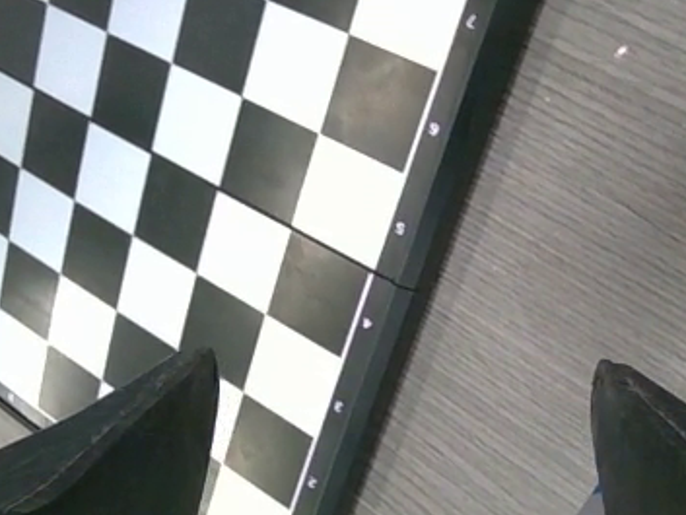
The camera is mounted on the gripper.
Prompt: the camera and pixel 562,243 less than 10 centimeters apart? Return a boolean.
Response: false

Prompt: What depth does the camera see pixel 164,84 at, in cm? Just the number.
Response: 29.6

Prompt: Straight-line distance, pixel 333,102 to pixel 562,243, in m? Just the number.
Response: 0.082

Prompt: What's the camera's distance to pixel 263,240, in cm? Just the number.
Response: 28.3

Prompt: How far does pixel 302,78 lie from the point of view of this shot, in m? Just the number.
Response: 0.265

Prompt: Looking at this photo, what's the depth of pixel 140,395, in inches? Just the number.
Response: 4.8

